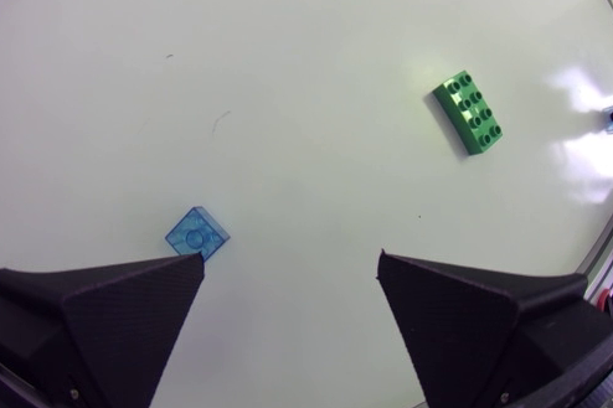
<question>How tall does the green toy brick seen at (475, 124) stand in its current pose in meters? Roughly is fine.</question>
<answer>0.02 m</answer>
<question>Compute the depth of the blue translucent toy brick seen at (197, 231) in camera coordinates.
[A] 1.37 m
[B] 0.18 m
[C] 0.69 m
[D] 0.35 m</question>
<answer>B</answer>
